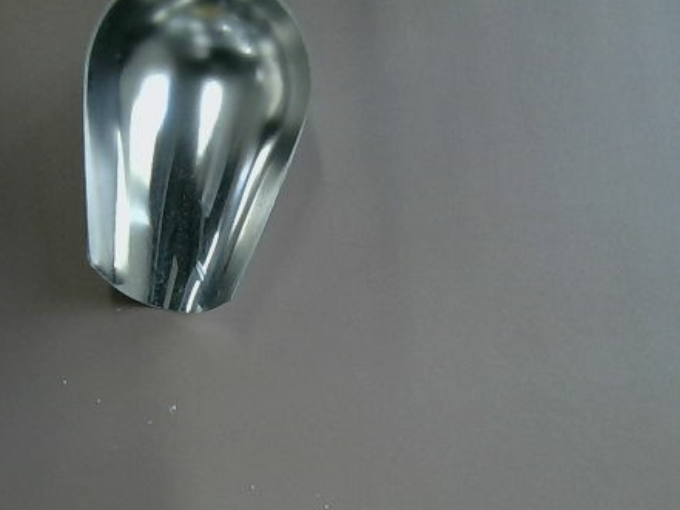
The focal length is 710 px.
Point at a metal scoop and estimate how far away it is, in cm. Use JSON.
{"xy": [196, 65], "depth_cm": 31.5}
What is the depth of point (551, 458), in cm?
34.0
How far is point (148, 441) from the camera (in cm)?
34.3
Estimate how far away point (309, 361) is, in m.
0.342
